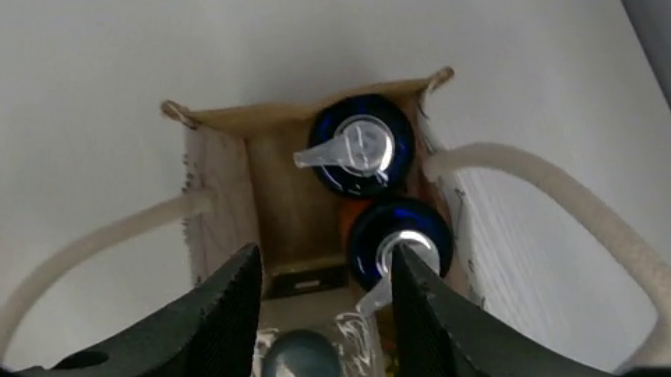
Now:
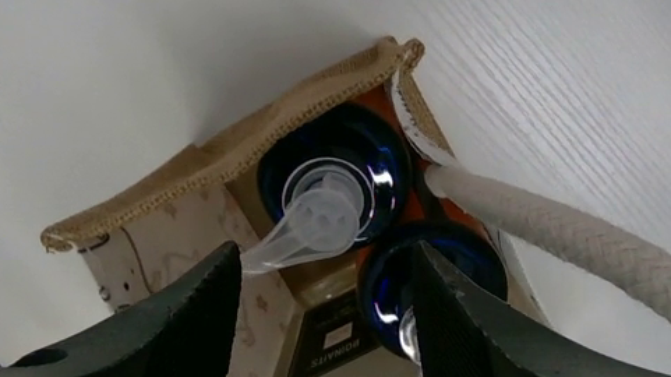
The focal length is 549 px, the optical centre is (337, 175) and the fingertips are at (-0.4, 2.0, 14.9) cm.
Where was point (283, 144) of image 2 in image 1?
[340, 104]
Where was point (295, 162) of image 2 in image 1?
[348, 113]
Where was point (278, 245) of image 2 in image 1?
[326, 152]
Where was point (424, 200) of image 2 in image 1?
[416, 182]
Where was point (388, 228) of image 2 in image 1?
[384, 192]
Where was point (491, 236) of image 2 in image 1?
[452, 221]
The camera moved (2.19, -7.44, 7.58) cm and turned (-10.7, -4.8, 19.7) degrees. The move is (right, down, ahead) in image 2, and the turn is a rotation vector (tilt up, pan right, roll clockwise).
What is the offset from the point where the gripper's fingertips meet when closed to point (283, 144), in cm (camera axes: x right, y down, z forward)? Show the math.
Match in image 1: (340, 104)
Lens distortion: small
Without the rotation = (340, 104) rotated by (10.7, 4.8, -19.7) degrees = (343, -7)
Shift in y = -7 - 144 = -151 px
Pixels from centre = -7 - 175 = -182 px
Depth = (focal length * move down - pixels from centre * move ahead) / shift = (549 * (-7.44) - (-182) * 7.58) / (-151) = (-4084.56 - (-1379.56)) / (-151) = -2705 / (-151) = 17.9 cm
Right of the camera = (x - centre x) * depth / focal length = (283 - 337) * 17.9 / 549 = -1.8 cm
Down from the camera = (y - centre y) * depth / focal length = (144 - 175) * 17.9 / 549 = -1.0 cm
Offset = (right, down, depth) - fingertips = (-1.8, -1.0, 17.9) - (-0.4, 2.0, 14.9) = (-1.4, -3.0, 3.0) cm
Would the fingertips close on that exact spot? no
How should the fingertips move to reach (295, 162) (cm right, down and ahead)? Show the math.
Match in image 1: (348, 113)
Lens distortion: small
Without the rotation = (348, 113) rotated by (10.7, 4.8, -19.7) degrees = (354, -1)
Shift in y = -1 - 162 = -163 px
Pixels from centre = -1 - 175 = -176 px
Depth = (focal length * move down - pixels from centre * move ahead) / shift = (549 * (-7.44) - (-176) * 7.58) / (-163) = (-4084.56 - (-1334.08)) / (-163) = -2750.48 / (-163) = 16.9 cm
Right of the camera = (x - centre x) * depth / focal length = (295 - 337) * 16.9 / 549 = -1.3 cm
Down from the camera = (y - centre y) * depth / focal length = (162 - 175) * 16.9 / 549 = -0.4 cm
Offset = (right, down, depth) - fingertips = (-1.3, -0.4, 16.9) - (-0.4, 2.0, 14.9) = (-0.9, -2.4, 2.0) cm
Would the fingertips close on that exact spot? no
